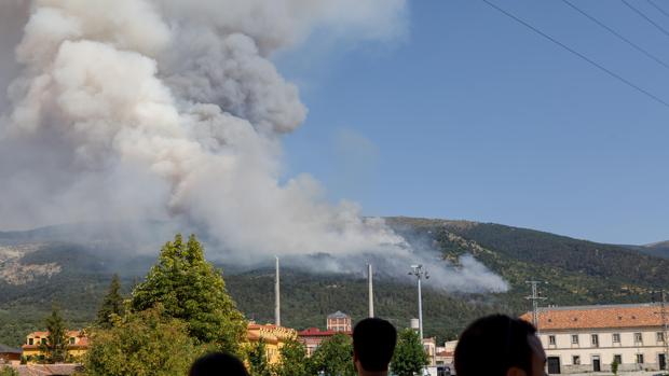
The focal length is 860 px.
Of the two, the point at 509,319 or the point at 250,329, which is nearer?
the point at 509,319

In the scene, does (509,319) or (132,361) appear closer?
(509,319)

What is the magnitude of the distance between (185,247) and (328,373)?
70.2 ft

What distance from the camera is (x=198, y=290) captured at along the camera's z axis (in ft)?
145

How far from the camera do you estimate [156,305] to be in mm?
37656

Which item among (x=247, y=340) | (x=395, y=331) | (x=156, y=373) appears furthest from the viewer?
(x=247, y=340)

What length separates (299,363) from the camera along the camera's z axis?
56688 millimetres

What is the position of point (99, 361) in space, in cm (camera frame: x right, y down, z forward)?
(-864, 639, 3178)

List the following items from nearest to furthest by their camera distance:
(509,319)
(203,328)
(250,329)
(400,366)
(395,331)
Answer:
(509,319), (395,331), (203,328), (400,366), (250,329)

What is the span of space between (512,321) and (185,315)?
4217 cm

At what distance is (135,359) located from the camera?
3164 centimetres

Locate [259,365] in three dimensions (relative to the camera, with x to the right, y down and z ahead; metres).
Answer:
(-4.43, 10.53, 51.06)

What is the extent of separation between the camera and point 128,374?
31.3 metres

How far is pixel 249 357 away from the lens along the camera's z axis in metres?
50.8

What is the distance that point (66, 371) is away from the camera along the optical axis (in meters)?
51.7

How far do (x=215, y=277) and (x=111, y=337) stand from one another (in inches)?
556

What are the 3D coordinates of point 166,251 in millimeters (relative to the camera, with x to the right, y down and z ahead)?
(-8926, 3387, 45938)

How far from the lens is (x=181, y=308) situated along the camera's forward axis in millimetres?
44094

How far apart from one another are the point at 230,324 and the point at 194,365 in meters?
42.2

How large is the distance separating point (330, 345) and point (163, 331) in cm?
3308

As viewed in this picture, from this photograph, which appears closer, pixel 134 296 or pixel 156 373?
pixel 156 373

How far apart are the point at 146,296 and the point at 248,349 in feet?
28.3

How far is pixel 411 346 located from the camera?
6738cm
